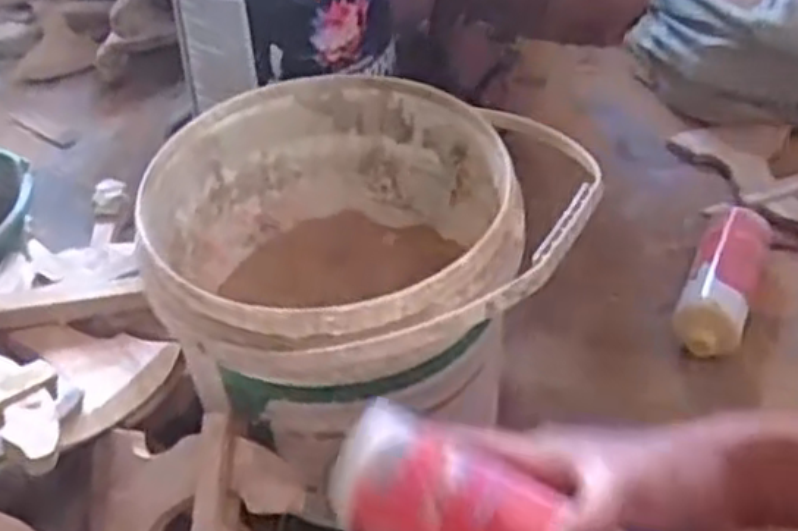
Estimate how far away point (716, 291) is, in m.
0.963
